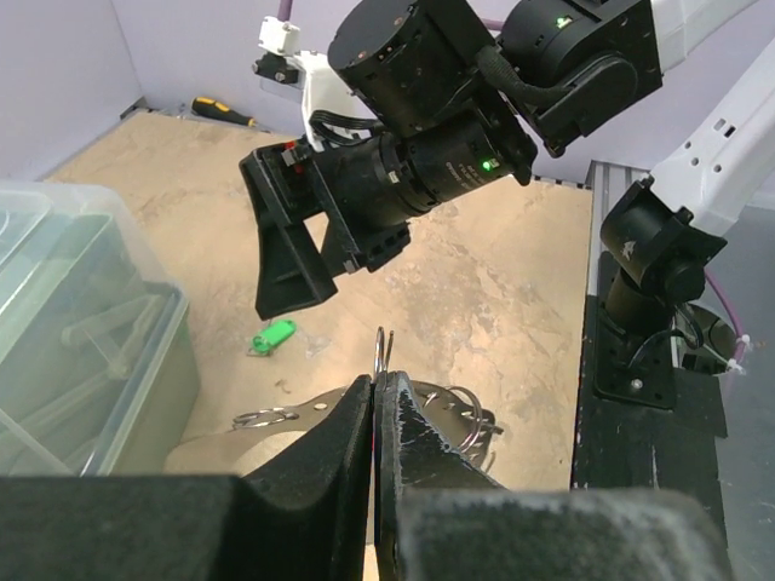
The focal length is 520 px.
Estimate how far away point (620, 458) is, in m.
0.426
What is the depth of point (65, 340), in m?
0.285
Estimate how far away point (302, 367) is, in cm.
48.6
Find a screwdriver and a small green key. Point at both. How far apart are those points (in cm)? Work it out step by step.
Screwdriver: pixel (208, 108), depth: about 83.3 cm
Small green key: pixel (280, 332), depth: about 50.7 cm
Difference in the image plane: about 39.1 cm
Depth difference = 83.3 - 50.7 = 32.6 cm
Total distance = sqrt(difference in the image plane^2 + depth difference^2) = sqrt(39.1^2 + 32.6^2) = 50.9 cm
